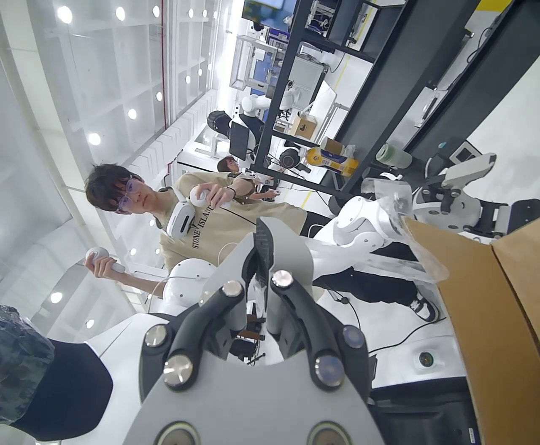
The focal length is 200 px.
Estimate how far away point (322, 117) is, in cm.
147.8
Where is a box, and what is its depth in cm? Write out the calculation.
Location: (304, 125)
Edges: (292, 122), (315, 129)
Span in the image = sqrt((315 - 292)^2 + (129 - 122)^2) = 24 px
Physical span ≈ 19.6 cm
Distance from the camera = focal length * physical span / span in the image = 200 * 19.6 / 24 = 163.3 cm
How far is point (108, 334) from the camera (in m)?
0.358
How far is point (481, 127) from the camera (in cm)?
39.9
